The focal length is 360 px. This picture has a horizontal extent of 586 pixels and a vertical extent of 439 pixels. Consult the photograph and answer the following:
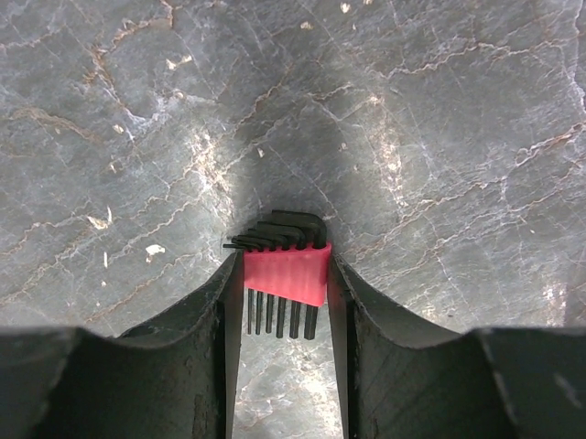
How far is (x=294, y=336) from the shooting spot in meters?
0.16

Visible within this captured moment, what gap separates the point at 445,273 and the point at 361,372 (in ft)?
0.31

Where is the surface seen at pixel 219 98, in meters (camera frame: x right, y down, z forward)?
(-0.026, -0.043, 0.127)

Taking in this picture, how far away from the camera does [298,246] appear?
14.2 centimetres

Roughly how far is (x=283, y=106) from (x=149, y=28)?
5.1 cm

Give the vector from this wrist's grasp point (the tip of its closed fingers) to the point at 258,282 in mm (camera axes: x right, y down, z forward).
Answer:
(-11, 8, 0)

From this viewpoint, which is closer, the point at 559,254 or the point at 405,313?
the point at 405,313

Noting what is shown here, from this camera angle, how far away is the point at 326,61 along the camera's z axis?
121 millimetres

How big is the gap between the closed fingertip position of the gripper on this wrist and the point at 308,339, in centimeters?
4.1

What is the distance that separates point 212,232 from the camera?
0.488 ft

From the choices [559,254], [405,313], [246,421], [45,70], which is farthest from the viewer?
[246,421]

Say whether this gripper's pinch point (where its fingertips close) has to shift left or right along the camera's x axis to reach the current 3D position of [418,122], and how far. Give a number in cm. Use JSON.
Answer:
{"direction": "right", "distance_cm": 4.8}

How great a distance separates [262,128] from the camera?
0.428 feet

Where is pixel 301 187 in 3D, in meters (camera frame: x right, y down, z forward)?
(0.004, -0.013, 0.140)

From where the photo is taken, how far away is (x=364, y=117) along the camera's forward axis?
128 millimetres

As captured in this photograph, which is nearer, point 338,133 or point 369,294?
point 369,294

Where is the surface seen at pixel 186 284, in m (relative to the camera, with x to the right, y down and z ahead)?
(-0.047, 0.029, 0.160)

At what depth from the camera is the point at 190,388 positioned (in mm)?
60

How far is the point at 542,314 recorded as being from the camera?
0.528ft

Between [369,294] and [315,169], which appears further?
[315,169]

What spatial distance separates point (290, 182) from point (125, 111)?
0.215 ft

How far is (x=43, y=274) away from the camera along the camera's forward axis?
160 mm

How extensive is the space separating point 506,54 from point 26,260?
207 mm

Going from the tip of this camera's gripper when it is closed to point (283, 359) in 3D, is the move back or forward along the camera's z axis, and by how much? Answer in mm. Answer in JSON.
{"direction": "forward", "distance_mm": 28}

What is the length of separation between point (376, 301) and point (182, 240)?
89 millimetres

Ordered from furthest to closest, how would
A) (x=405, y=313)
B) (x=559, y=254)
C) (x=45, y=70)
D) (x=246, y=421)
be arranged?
1. (x=246, y=421)
2. (x=559, y=254)
3. (x=45, y=70)
4. (x=405, y=313)
